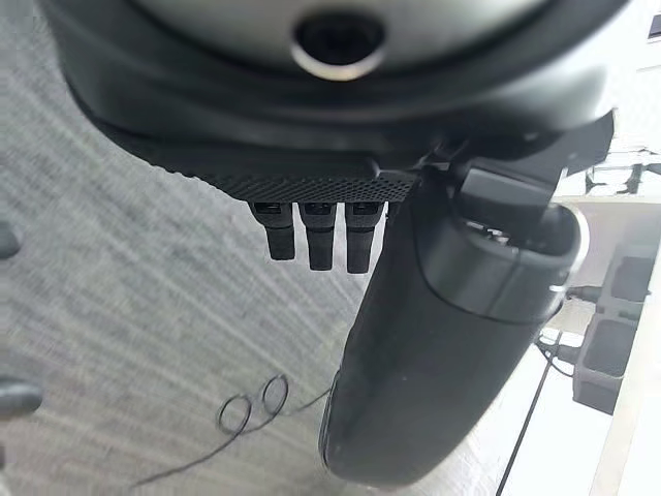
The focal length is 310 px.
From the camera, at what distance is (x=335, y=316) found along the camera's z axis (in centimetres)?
93.4

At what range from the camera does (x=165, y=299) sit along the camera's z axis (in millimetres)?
627

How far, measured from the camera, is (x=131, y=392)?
61.7cm

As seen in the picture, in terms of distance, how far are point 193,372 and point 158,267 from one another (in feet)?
0.82

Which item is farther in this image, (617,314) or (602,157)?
(617,314)

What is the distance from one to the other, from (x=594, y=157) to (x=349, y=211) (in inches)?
3.91

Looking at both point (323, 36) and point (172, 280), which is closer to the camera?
point (323, 36)

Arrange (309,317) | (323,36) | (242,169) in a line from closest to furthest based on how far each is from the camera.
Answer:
1. (323,36)
2. (242,169)
3. (309,317)

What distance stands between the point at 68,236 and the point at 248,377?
473mm

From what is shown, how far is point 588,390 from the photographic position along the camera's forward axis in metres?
1.04

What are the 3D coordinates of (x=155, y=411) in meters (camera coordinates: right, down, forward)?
(-0.397, 0.313, 0.651)

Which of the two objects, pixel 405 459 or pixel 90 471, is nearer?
pixel 405 459

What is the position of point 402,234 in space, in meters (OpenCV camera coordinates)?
(0.011, -0.005, 0.061)

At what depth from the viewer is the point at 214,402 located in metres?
0.73

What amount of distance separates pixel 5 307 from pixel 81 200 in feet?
0.65

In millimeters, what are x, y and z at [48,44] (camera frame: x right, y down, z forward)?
(-449, -326, 455)

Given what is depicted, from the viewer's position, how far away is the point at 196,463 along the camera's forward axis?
28.57 inches

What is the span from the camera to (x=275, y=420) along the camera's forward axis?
0.85 metres

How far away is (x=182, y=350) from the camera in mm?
666

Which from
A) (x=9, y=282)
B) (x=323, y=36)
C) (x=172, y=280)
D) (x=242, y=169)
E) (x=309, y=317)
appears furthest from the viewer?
(x=309, y=317)

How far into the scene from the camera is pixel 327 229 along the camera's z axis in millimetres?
166

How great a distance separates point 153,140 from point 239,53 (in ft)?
0.08

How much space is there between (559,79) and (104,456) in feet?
2.79
